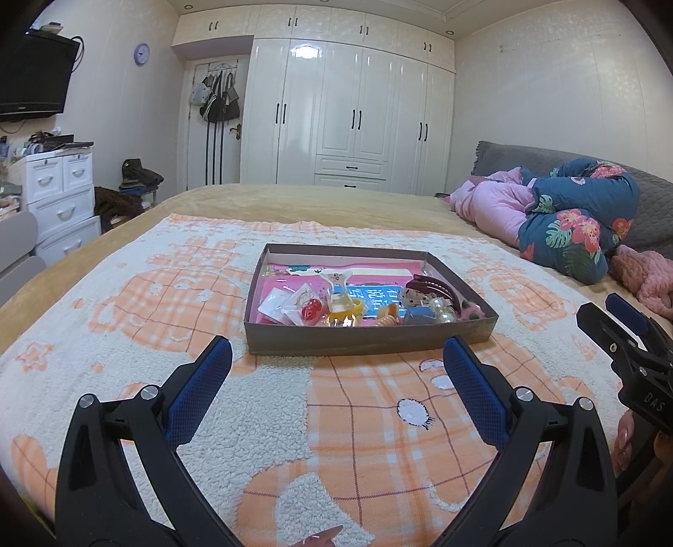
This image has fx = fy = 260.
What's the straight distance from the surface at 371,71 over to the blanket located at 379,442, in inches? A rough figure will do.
My estimate is 121 inches.
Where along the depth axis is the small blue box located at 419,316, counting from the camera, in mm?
Depth: 264 millimeters.
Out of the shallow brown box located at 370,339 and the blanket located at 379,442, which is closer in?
The blanket is the nearer one.
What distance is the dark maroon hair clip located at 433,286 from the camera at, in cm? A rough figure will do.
Estimated at 36 centimeters.
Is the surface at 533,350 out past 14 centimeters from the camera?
Yes
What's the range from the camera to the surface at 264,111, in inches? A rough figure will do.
Roughly 88 inches.
